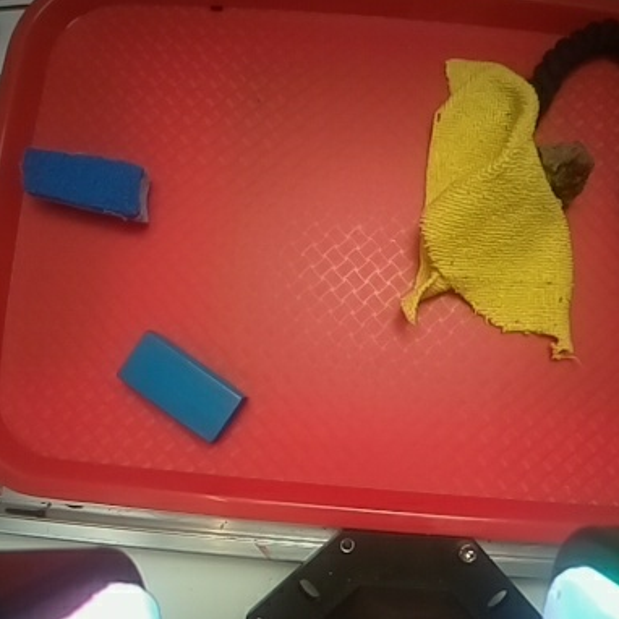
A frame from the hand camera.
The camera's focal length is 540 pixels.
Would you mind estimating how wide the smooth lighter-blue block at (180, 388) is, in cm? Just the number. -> 3.3
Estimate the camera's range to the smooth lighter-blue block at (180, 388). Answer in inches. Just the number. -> 11.3
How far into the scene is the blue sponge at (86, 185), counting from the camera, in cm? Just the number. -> 28.8
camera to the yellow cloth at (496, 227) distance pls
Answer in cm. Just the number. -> 28.5
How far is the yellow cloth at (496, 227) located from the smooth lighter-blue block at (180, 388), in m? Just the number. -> 0.190
